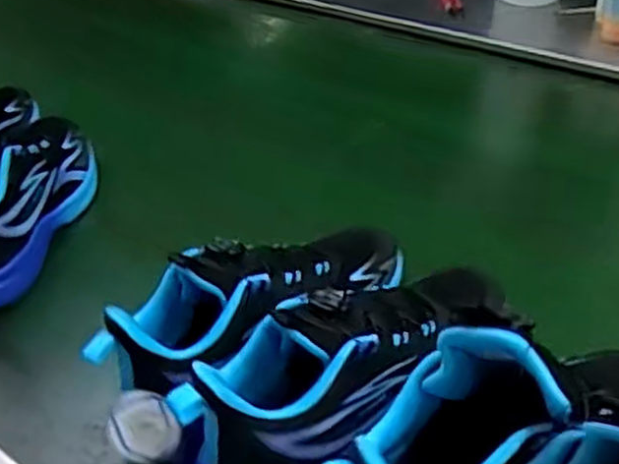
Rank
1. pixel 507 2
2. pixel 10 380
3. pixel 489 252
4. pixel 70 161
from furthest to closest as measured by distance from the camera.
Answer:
pixel 507 2 > pixel 489 252 > pixel 70 161 > pixel 10 380

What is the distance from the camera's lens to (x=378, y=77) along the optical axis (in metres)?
1.067

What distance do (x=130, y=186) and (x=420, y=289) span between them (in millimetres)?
417

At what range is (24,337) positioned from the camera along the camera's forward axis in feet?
2.227

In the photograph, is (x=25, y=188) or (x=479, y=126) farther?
(x=479, y=126)

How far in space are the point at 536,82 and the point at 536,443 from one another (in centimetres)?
68.3

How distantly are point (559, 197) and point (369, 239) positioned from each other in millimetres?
345

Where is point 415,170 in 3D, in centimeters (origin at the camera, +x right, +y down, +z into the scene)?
(12.6, -7.3, 93.6)

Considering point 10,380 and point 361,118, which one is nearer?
point 10,380

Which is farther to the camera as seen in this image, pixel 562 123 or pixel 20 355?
pixel 562 123

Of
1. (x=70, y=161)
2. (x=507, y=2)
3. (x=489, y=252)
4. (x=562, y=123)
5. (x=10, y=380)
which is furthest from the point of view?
(x=507, y=2)

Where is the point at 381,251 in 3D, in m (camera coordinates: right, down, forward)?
(0.059, 0.016, 0.644)

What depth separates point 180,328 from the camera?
57.6cm

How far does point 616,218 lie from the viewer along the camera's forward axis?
2.960 feet

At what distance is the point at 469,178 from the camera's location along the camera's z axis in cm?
92.9

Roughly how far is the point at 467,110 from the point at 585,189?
6.93 inches

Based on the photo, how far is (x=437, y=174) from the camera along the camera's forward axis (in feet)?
3.058

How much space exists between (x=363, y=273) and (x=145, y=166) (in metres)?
0.401

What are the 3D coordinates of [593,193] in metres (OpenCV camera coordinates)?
(0.326, -0.044, 0.916)

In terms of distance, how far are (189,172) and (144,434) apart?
466 mm

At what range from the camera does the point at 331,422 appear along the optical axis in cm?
47.1

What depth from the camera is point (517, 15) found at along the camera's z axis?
115.8 cm

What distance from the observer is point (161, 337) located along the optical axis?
56.2 cm
